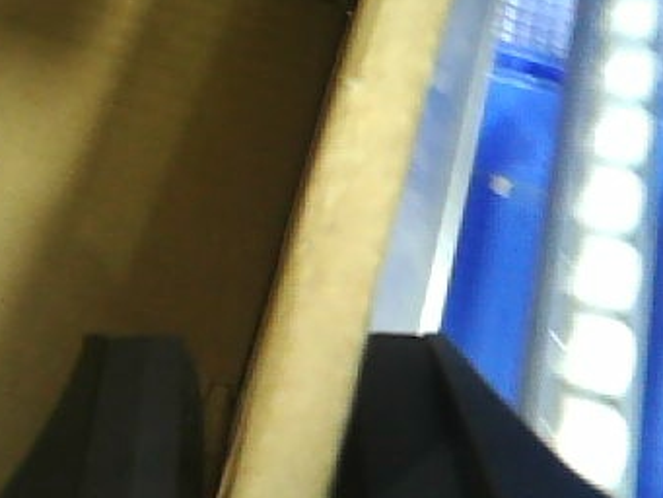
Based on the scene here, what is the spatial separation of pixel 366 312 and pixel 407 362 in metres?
0.012

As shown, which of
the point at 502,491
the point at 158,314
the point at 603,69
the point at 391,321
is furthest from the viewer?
the point at 603,69

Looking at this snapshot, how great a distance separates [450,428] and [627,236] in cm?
33.3

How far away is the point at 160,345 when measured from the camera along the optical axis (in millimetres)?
106

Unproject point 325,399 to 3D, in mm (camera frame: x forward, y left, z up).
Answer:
(95, 1, -14)

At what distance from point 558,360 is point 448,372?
0.294 metres

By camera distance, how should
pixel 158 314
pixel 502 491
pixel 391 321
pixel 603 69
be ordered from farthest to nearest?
pixel 603 69 > pixel 391 321 > pixel 158 314 > pixel 502 491

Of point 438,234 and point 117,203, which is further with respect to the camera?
point 438,234

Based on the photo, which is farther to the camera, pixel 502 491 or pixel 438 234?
pixel 438 234

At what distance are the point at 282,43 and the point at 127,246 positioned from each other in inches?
3.42

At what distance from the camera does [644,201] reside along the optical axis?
0.423 m

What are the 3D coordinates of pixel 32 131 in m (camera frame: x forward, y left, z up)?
(0.296, 0.094, 0.037)

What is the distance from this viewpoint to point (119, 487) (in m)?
0.085

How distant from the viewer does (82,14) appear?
1.018 ft

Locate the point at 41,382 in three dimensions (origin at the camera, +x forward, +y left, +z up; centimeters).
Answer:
(27.2, 8.2, -3.7)

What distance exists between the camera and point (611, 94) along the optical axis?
17.53 inches

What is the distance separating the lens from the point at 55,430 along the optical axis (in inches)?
3.70

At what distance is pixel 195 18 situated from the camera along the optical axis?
31.7 centimetres

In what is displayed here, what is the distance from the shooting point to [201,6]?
31.8 centimetres

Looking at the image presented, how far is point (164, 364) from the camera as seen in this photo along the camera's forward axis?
0.102 meters

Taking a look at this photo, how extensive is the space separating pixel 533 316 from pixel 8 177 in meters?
0.214

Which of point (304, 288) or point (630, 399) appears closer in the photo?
point (304, 288)

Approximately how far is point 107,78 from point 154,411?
0.229m
